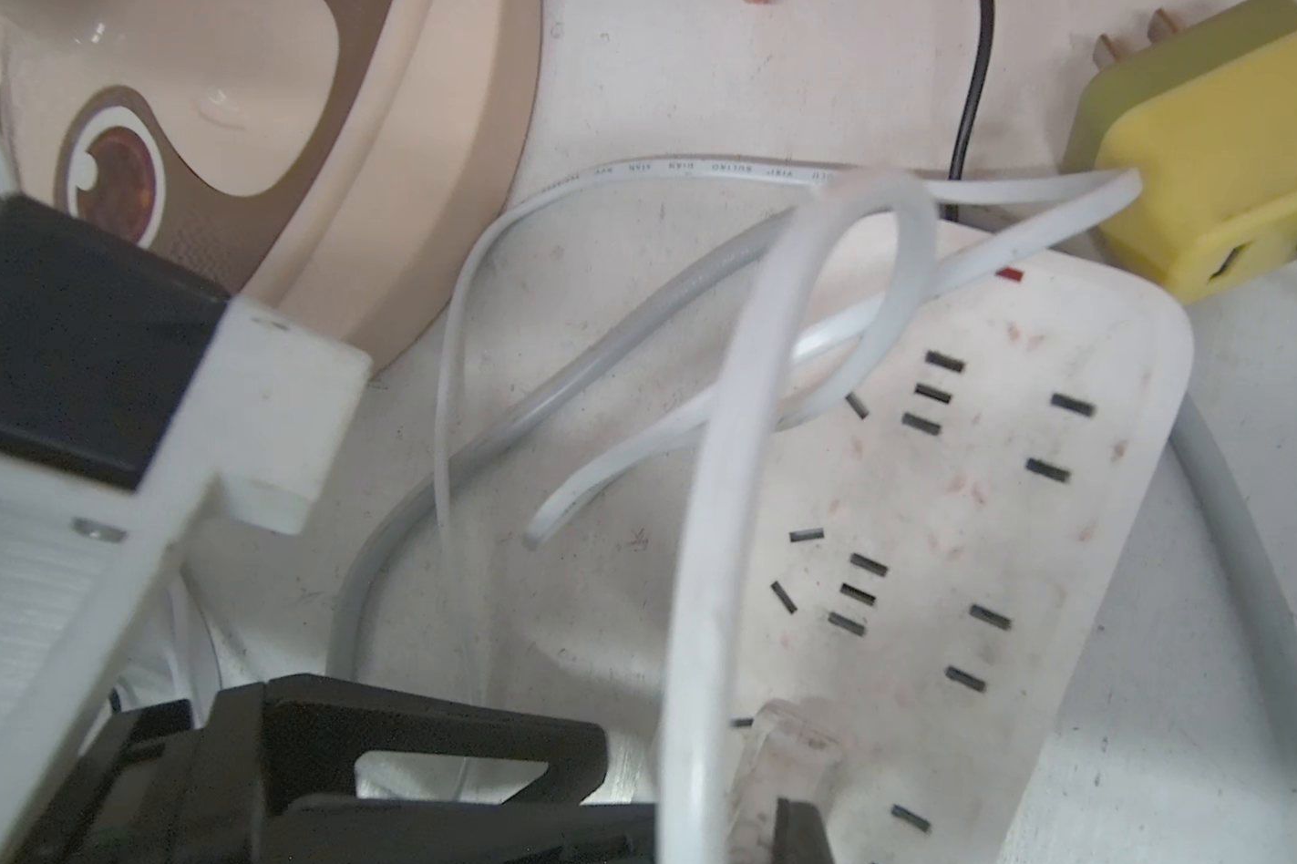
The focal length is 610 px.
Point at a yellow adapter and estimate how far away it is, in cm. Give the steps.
Position in the image: (1235, 148)
Opposite edges: (1176, 33), (1290, 261)
Size in the image = √((1290 − 1176)² + (261 − 33)²) = 255 px
True size ≈ 4.8 cm
Depth = focal length × true size ÷ size in the image = 610 × 4.8 ÷ 255 = 11.5 cm
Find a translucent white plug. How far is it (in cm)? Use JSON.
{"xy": [781, 758], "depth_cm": 12.6}
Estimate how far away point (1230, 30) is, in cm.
11.8
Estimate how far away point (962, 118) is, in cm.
15.7
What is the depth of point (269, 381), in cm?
9.6
